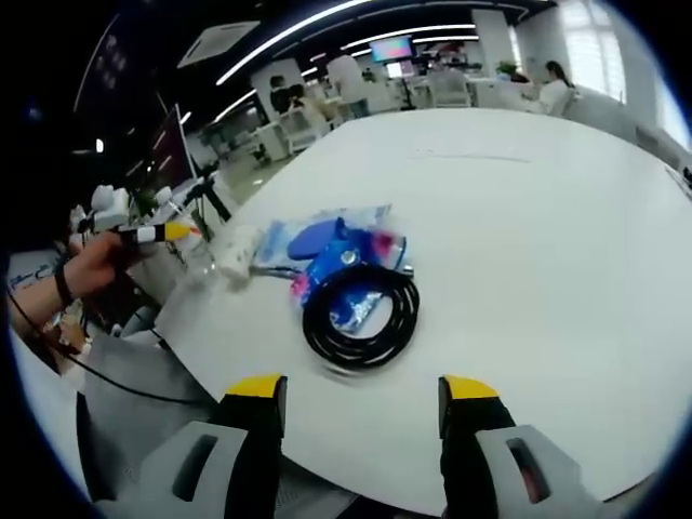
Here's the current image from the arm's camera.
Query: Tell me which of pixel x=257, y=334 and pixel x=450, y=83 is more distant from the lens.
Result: Pixel x=450, y=83
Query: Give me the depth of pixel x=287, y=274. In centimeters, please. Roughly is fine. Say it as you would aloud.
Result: Thirty-one centimetres
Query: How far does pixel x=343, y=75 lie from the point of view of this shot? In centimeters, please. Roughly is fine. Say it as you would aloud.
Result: Two hundred fifteen centimetres
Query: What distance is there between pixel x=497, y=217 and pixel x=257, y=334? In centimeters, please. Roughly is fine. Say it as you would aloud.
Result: Thirty-six centimetres
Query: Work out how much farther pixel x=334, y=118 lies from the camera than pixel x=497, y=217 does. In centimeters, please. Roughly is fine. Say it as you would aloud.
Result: Two hundred twelve centimetres
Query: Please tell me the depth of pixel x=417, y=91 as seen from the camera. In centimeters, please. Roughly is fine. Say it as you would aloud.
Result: Two hundred fifty-three centimetres
